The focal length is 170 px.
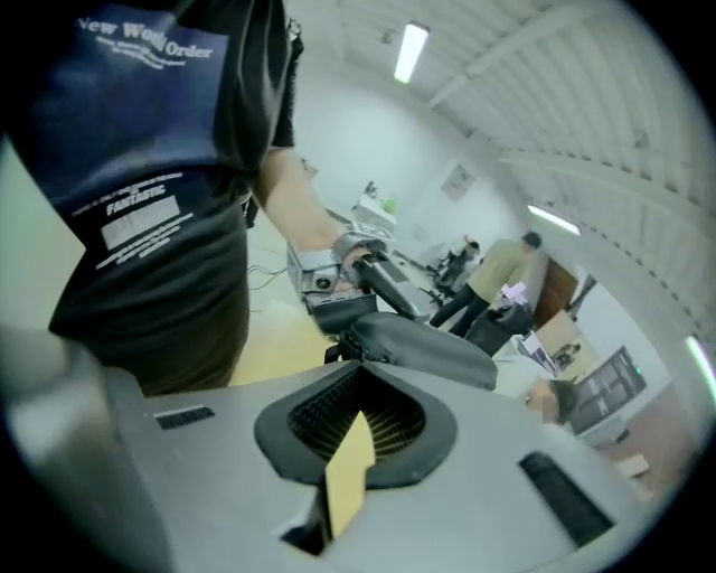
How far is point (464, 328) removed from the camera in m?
1.873

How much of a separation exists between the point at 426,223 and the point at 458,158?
1.396 metres

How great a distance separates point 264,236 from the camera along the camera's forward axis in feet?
6.968

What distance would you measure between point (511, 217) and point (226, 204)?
463.3cm

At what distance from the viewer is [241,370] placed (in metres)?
0.322

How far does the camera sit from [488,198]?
273.8 cm

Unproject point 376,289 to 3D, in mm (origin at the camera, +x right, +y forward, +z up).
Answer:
(16, 166, -9)

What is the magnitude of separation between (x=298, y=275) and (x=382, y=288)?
3.73 inches

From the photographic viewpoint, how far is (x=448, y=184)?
271.6cm

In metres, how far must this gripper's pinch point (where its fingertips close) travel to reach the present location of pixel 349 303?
0.088

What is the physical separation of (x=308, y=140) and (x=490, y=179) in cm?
354.4

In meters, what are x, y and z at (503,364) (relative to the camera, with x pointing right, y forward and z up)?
(0.764, 0.680, -0.450)

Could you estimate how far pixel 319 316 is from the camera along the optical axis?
18.4cm

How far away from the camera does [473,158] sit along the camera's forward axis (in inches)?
93.45

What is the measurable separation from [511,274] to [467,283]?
1.769ft

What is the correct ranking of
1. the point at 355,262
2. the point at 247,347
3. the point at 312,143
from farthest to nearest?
the point at 312,143
the point at 247,347
the point at 355,262

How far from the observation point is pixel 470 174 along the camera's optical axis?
2.543 meters

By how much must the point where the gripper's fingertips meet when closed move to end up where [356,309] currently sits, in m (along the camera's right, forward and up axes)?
(0.002, 0.086, 0.019)

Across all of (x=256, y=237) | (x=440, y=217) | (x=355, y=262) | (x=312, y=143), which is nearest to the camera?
(x=355, y=262)

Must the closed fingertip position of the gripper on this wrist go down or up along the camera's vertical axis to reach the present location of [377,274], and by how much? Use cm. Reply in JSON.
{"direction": "up", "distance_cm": 5.8}

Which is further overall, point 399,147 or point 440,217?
point 440,217

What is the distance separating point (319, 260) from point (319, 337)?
394mm

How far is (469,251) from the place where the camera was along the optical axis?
214.0 cm

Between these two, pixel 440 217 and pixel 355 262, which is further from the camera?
pixel 440 217

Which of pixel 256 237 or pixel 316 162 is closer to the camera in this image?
pixel 256 237

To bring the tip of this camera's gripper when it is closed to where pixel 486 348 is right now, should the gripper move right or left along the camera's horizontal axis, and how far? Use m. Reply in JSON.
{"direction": "right", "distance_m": 0.814}

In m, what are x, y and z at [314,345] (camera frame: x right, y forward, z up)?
(-0.138, 0.480, -0.197)
